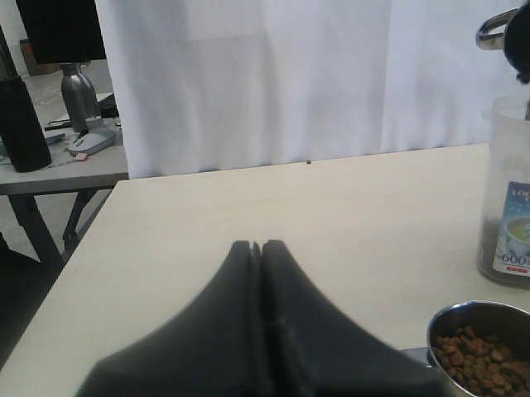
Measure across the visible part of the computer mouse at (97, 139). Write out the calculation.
Real span ≈ 11.3 cm
Edge pixels: (71, 153), (114, 131)
Apparent span = √((114 − 71)² + (153 − 131)²) = 48 px
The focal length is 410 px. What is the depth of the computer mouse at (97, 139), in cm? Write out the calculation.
Depth = focal length × real span ÷ apparent span = 410 × 11.3 ÷ 48 = 96.5 cm
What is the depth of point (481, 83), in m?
0.65
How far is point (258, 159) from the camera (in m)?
0.69
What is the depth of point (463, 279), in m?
0.41
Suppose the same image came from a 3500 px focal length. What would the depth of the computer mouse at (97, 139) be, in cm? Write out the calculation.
Depth = focal length × real span ÷ apparent span = 3500 × 11.3 ÷ 48 = 824.0 cm
